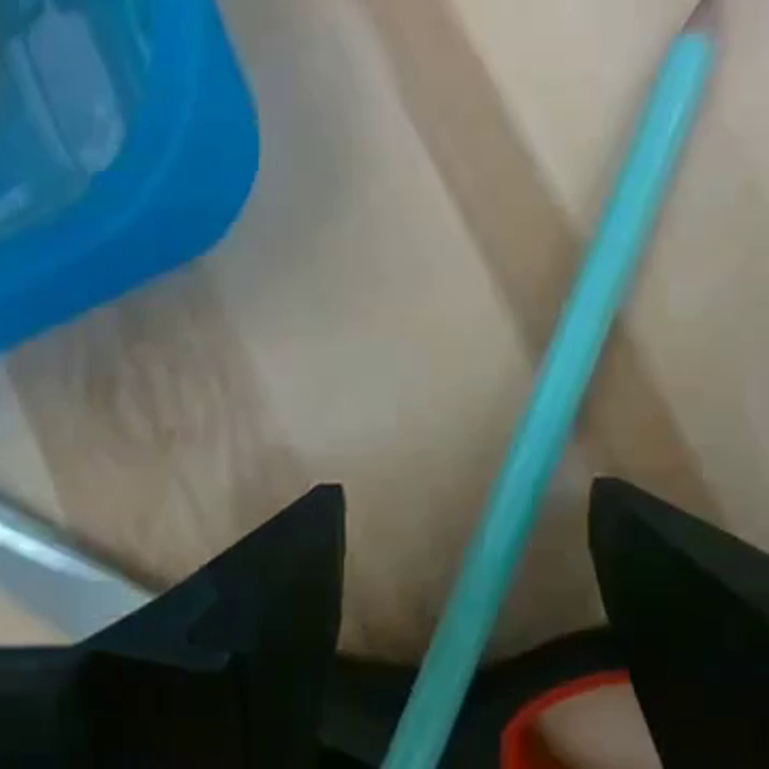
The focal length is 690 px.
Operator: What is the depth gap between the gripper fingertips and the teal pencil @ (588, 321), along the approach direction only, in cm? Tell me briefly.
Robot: About 1.1 centimetres, forward only.
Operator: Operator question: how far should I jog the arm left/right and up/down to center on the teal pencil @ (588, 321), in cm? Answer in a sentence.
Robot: Shift 2.0 centimetres right and 2.8 centimetres up.
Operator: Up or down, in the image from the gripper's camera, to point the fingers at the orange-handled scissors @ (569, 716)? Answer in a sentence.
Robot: Camera frame says down.
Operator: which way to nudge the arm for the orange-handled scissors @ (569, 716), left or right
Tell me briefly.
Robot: Right, that's it.
